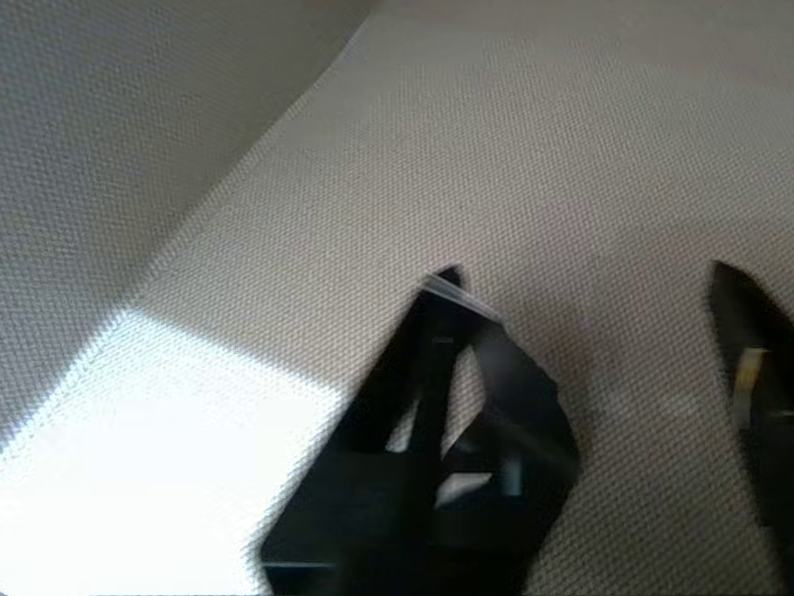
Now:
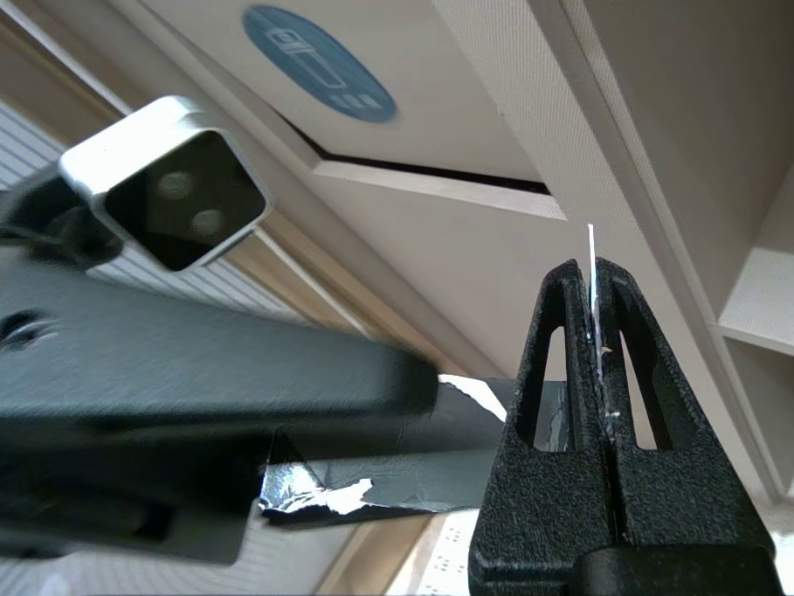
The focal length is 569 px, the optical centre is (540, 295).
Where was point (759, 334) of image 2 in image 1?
out of view
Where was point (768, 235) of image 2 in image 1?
[133, 267]
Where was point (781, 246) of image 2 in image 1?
[149, 299]
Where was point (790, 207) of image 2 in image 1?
[209, 200]
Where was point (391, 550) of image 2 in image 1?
out of view
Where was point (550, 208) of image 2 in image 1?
out of view
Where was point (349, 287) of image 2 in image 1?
out of view
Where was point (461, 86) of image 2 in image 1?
out of view
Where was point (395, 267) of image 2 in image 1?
out of view
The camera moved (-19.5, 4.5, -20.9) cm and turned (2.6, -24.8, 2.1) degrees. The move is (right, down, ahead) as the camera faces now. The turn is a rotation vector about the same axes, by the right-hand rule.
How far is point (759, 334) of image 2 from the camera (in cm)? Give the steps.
In image 1: out of view, so can't triangulate
Estimated depth ≈ 35.9 cm
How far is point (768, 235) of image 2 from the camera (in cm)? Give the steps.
In image 1: (133, 267)
Lens distortion: small
Without the rotation = (133, 267) rotated by (-2.6, 24.8, -2.1) degrees = (432, 304)
Disparity in x = 432 - 768 = -336 px
Pixels from centre = 432 - 540 = -108 px
Depth = (focal length · move right - pixels from centre · move ahead) / disparity = (569 · (-19.5) - (-108) · (-20.9)) / (-336) = (-11095.5 - 2257.2) / (-336) = -13352.7 / (-336) = 39.7 cm
